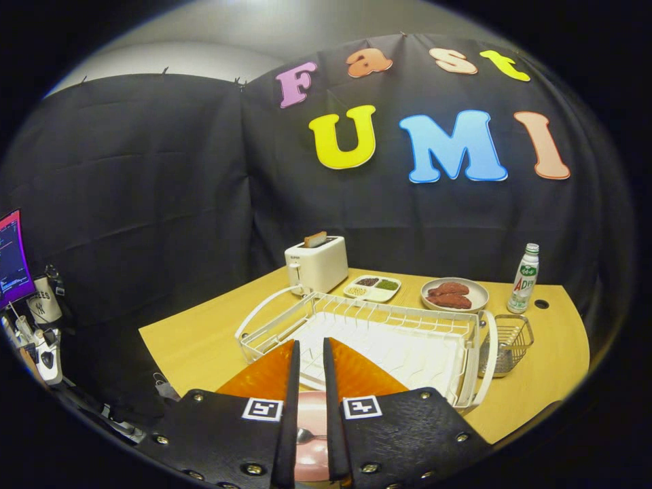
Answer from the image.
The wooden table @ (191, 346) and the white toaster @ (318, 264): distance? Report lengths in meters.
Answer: 0.423 m
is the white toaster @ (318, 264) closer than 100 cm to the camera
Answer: yep
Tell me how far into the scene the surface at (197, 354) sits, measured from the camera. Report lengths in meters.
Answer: I'd estimate 0.360 m.
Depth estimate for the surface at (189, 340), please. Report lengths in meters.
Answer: About 0.412 m from the camera.
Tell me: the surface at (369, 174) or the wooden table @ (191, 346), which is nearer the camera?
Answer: The wooden table @ (191, 346) is nearer.
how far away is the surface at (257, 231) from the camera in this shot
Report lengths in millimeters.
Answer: Depth: 1182 mm.
